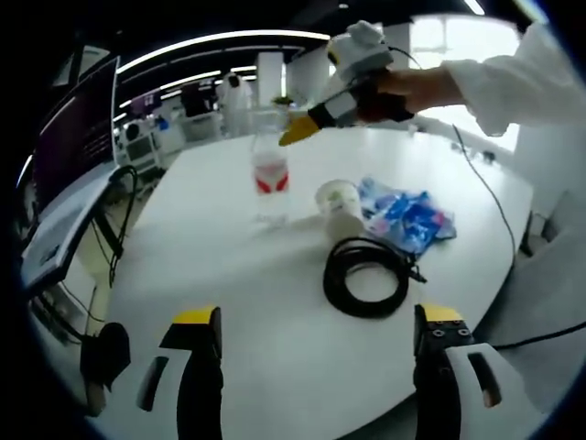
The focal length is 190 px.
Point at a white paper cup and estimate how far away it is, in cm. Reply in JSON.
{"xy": [336, 196], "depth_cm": 27.6}
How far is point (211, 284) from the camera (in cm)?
21.6
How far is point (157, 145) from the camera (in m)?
2.330
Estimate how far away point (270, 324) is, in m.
0.181
